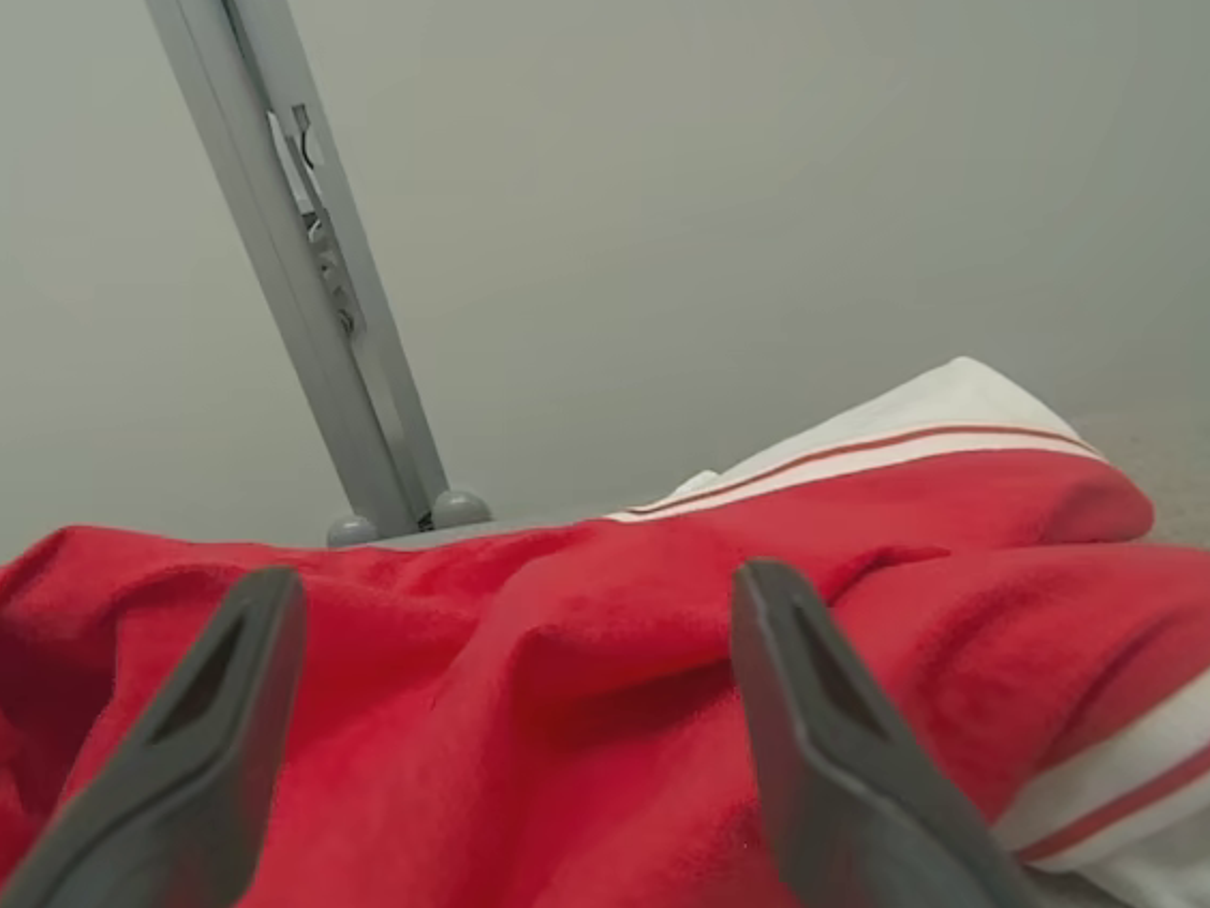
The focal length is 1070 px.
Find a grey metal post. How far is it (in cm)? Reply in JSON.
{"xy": [247, 121], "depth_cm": 61.1}
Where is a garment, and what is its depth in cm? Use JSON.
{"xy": [546, 763], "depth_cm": 21.0}
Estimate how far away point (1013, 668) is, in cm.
17.0
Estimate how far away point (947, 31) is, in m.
0.53
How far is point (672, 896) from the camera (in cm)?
18.1
